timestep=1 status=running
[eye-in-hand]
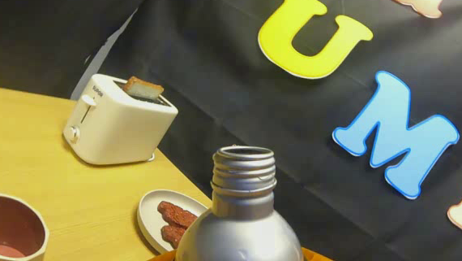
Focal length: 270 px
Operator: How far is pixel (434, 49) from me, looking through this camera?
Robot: 62.3cm.
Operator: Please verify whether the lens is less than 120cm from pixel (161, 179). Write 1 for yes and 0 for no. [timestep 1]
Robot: 1
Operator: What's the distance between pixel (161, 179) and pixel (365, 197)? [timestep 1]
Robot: 52.7cm.
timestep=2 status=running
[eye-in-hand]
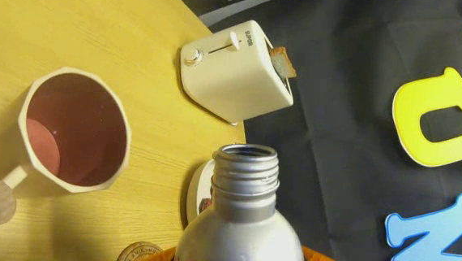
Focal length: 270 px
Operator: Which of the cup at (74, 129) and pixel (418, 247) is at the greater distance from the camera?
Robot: Pixel (418, 247).
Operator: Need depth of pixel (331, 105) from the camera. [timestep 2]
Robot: 72.8cm.
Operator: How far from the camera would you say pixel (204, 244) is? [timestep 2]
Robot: 10.1cm.
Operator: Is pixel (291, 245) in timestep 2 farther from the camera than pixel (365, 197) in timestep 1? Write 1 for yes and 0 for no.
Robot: 0
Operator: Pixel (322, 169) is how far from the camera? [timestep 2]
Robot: 67.8cm.
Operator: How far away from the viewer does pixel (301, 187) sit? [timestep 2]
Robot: 68.2cm.
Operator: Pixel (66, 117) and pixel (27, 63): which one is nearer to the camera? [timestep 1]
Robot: Pixel (66, 117).
